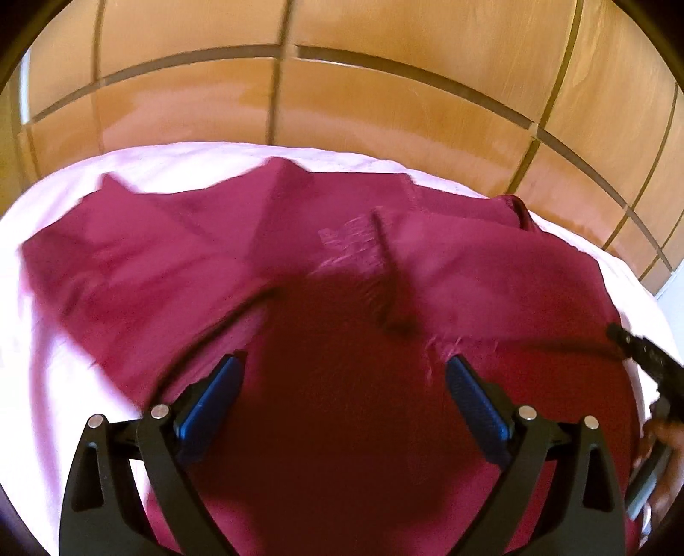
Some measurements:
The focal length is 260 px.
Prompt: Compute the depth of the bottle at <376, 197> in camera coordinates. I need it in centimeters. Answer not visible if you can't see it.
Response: not visible

Prompt: how about the maroon garment at <180, 257>, is it farther than 6 cm from the camera
Reply YES or NO. Answer not visible if you can't see it.
Response: YES

Prompt: If you stretched a string from pixel <190, 342> straight to pixel <242, 352>, how long would it be (centimeters)?
Response: Roughly 2.7 cm

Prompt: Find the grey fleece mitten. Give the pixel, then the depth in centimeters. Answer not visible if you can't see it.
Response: not visible

